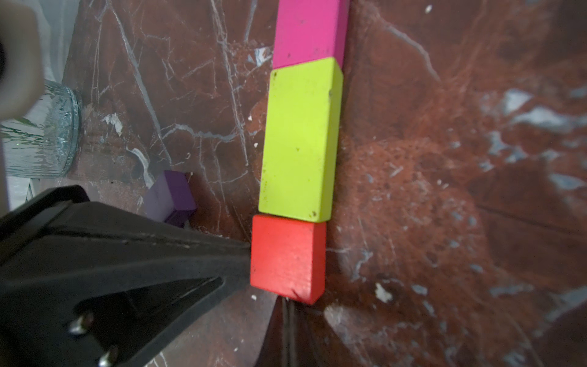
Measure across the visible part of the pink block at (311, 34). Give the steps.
Actual span ≈ 3.0 cm
Opposite edges: (275, 34), (345, 34)
Span in pixels = 345 - 275 = 70 px
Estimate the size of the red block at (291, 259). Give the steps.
Actual span ≈ 3.2 cm
Opposite edges: (251, 257), (325, 261)
Span in pixels = √((325 - 251)² + (261 - 257)²) = 74 px
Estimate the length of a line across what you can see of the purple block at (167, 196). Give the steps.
Actual span ≈ 3.2 cm
Opposite edges: (152, 185), (191, 214)
Span in pixels = √((191 - 152)² + (214 - 185)²) = 49 px
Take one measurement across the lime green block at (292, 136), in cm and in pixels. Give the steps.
Actual span ≈ 3.1 cm
Opposite edges: (265, 134), (337, 141)
Span in pixels = √((337 - 265)² + (141 - 134)²) = 72 px
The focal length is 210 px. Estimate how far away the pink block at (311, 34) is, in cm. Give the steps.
Depth = focal length · actual span / span in pixels = 210 · 3.0 / 70 = 9.0 cm
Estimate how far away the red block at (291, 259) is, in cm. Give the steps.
Depth = focal length · actual span / span in pixels = 210 · 3.2 / 74 = 9.1 cm
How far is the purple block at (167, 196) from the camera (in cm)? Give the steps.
Depth = focal length · actual span / span in pixels = 210 · 3.2 / 49 = 13.7 cm
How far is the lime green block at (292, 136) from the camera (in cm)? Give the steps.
Depth = focal length · actual span / span in pixels = 210 · 3.1 / 72 = 9.0 cm
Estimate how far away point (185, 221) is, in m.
0.14
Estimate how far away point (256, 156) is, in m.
0.11
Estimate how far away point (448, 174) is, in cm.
7.1
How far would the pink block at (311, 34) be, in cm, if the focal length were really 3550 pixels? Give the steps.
Depth = focal length · actual span / span in pixels = 3550 · 3.0 / 70 = 152.1 cm
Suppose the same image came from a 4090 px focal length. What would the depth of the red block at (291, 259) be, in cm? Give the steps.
Depth = focal length · actual span / span in pixels = 4090 · 3.2 / 74 = 176.9 cm
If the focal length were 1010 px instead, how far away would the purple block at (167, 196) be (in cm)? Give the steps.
Depth = focal length · actual span / span in pixels = 1010 · 3.2 / 49 = 66.0 cm
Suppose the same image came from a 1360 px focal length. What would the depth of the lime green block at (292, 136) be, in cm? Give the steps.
Depth = focal length · actual span / span in pixels = 1360 · 3.1 / 72 = 58.6 cm
